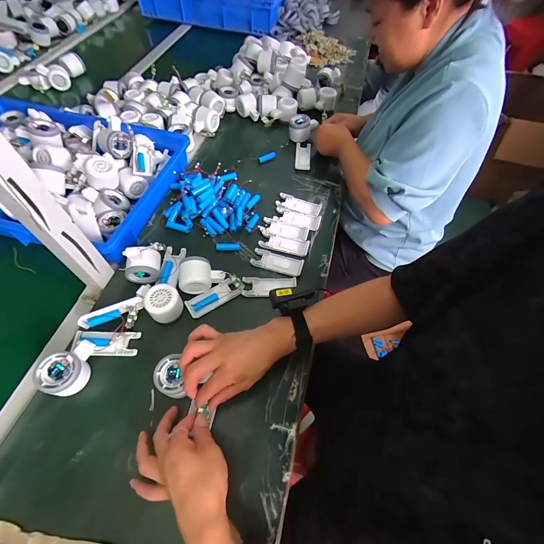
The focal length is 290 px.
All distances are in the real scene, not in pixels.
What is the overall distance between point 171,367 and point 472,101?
0.670 m

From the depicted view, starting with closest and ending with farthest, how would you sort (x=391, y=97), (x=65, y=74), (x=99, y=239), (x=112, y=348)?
(x=112, y=348)
(x=99, y=239)
(x=391, y=97)
(x=65, y=74)

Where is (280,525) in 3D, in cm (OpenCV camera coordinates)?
(1.1, 33.8, 38.1)

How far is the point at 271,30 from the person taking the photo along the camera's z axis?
3.921 ft

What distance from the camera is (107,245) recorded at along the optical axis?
1.683 ft

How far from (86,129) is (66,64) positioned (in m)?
0.526

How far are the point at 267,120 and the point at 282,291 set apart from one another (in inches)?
24.59

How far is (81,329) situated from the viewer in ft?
1.613

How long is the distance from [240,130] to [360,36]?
1.025 m

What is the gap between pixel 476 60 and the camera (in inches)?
18.96

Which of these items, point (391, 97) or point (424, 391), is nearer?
point (424, 391)

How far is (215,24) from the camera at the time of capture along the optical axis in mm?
1235

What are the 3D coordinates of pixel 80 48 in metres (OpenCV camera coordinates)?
(-0.856, -0.999, 1.277)

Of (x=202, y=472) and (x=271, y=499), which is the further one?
(x=271, y=499)

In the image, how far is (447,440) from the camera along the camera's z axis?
261 millimetres

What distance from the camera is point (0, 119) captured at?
74.1 cm

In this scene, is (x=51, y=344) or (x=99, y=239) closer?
(x=51, y=344)

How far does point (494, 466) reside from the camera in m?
0.212

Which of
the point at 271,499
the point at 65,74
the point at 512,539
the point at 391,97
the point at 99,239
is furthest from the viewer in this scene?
the point at 65,74

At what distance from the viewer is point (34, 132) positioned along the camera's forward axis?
644 mm

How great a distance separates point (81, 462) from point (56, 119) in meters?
0.799

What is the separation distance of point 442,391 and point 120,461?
0.439m

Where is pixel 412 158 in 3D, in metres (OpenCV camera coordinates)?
(0.259, -0.210, 0.526)
